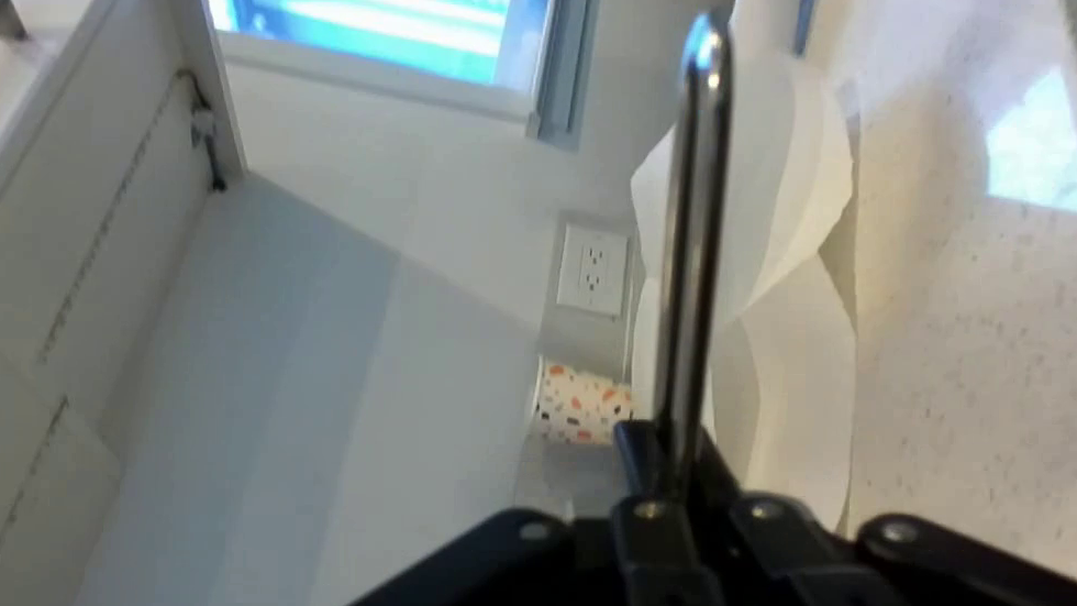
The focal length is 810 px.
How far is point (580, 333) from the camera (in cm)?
95.4
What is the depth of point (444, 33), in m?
1.372
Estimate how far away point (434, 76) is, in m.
1.106
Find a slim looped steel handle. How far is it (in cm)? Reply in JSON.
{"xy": [704, 122], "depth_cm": 13.8}
